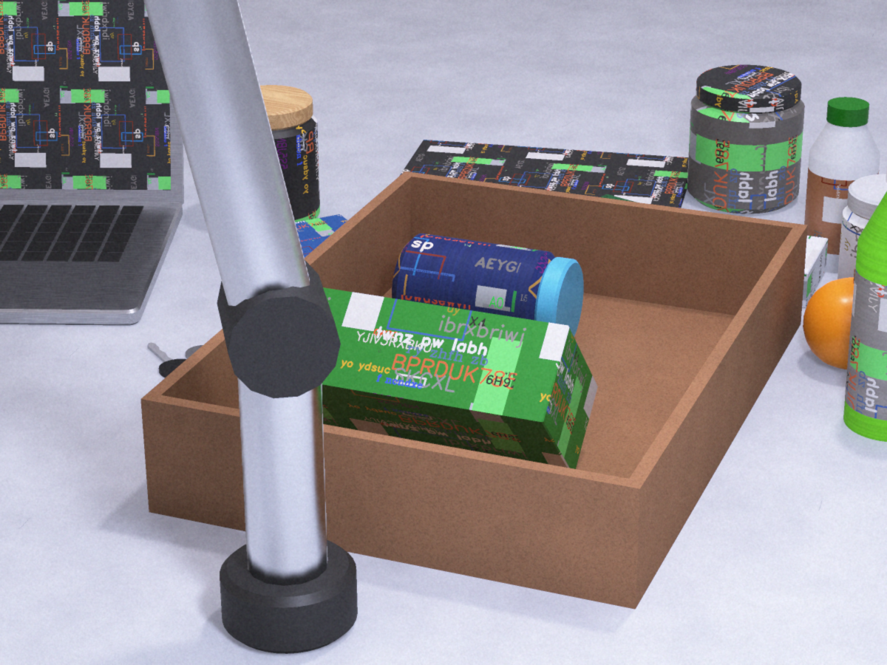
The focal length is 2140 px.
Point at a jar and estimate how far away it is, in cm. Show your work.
Location: (746, 139)
Edge pixels: (690, 136), (802, 141)
Span in pixels = sqrt((802 - 690)^2 + (141 - 136)^2) = 112 px
Real span: about 8.8 cm
Depth = focal length * real span / span in pixels = 2140 * 8.8 / 112 = 168.1 cm
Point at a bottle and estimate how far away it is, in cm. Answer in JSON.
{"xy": [837, 170], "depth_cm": 155.3}
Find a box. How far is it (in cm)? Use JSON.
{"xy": [458, 378], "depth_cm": 124.3}
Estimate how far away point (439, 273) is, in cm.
144.0
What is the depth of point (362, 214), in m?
1.496
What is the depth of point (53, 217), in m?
1.662
